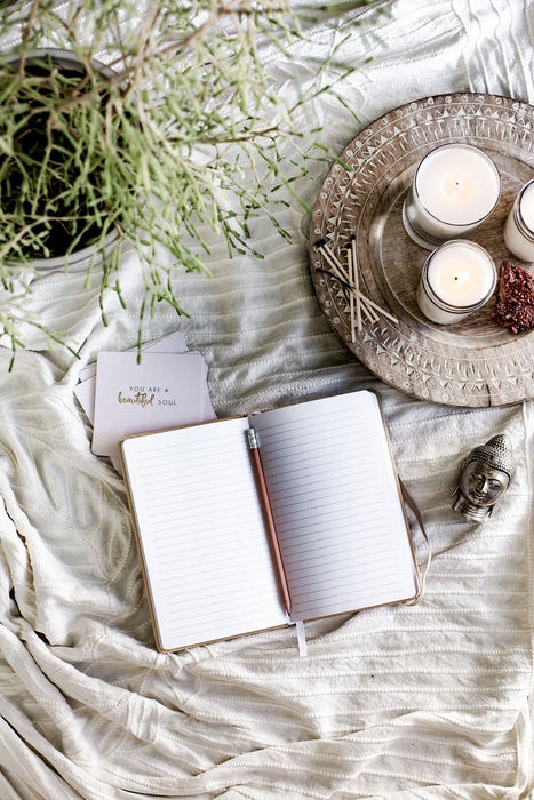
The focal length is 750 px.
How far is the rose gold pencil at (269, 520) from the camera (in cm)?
103.8
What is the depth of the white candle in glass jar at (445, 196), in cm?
97.7
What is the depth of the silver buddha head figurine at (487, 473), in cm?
100.7
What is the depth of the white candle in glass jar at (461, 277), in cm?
94.8
